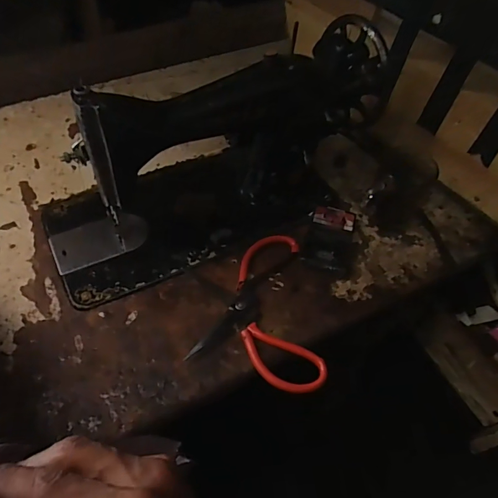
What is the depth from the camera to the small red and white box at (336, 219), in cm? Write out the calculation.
Opposite edges: (313, 213), (354, 223)
Physical size across the line of sight ≈ 5.6 cm
Size in the image = √((354 - 313)² + (223 - 213)²) = 42 px
Focal length ≈ 420 px
Distance = focal length × physical size / size in the image = 420 × 5.6 / 42 = 56.0 cm
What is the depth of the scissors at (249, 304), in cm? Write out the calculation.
Opposite edges: (282, 235), (282, 391)
Physical size across the line of sight ≈ 17.8 cm
Size in the image = 391 - 235 = 156 px
Distance = focal length × physical size / size in the image = 420 × 17.8 / 156 = 47.9 cm
